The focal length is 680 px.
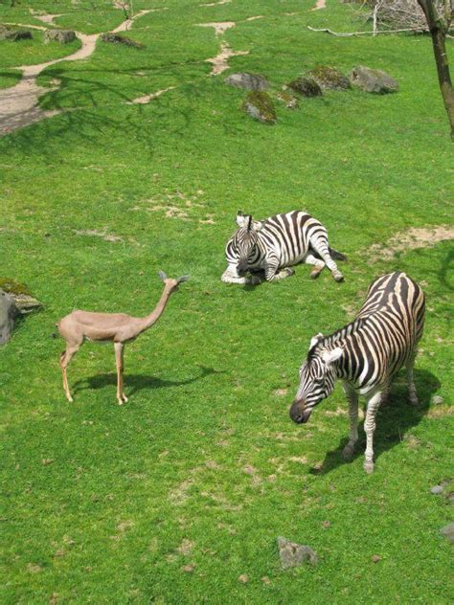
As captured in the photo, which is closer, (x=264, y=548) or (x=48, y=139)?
(x=264, y=548)

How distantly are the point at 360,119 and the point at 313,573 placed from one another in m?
22.2

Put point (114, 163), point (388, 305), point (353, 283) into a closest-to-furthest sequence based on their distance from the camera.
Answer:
1. point (388, 305)
2. point (353, 283)
3. point (114, 163)

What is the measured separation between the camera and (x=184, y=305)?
48.1 ft

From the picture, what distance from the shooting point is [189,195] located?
19.9 meters

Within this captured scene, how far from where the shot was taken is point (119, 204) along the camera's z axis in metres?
19.1

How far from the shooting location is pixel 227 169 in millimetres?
21953

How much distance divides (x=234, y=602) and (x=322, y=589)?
1.06 meters

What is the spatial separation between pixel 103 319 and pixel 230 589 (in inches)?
186

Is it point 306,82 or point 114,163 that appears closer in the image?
point 114,163

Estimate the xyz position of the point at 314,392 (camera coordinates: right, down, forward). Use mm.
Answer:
(1124, 1149, 8711)

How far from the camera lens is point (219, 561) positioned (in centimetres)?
841

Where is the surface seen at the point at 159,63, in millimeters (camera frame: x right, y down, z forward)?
(-3144, -11127, 31625)

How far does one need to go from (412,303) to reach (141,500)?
5.05 metres

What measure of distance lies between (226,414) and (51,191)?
10937mm

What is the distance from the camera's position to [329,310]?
1456cm

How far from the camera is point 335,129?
26062 mm

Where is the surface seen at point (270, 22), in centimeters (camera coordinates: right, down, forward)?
(276, -1772, 4297)

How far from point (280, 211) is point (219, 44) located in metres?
20.6

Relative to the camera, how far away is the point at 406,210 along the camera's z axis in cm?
1998

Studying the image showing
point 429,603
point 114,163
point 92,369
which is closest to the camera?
point 429,603

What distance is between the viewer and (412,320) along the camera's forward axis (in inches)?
414
